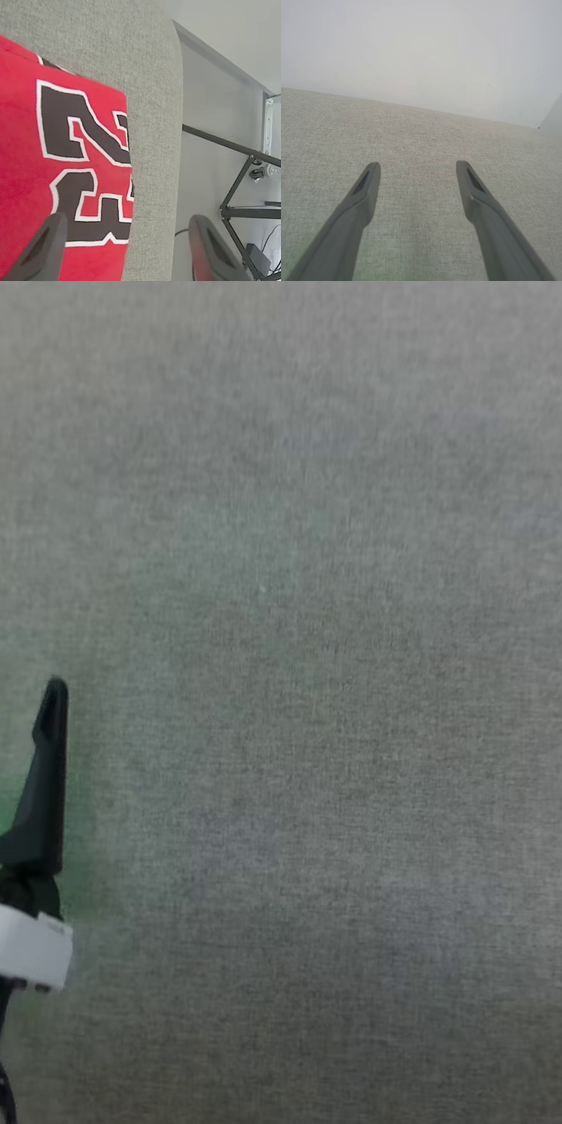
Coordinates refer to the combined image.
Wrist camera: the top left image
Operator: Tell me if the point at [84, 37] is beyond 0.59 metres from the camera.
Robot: no
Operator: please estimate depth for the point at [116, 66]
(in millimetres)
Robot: about 259 millimetres
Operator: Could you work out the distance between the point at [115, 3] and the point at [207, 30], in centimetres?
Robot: about 57.1 centimetres
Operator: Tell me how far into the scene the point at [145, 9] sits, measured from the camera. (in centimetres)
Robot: about 30.6 centimetres
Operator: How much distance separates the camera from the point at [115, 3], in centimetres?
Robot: about 27.5 centimetres
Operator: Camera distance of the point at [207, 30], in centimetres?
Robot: about 79.4 centimetres
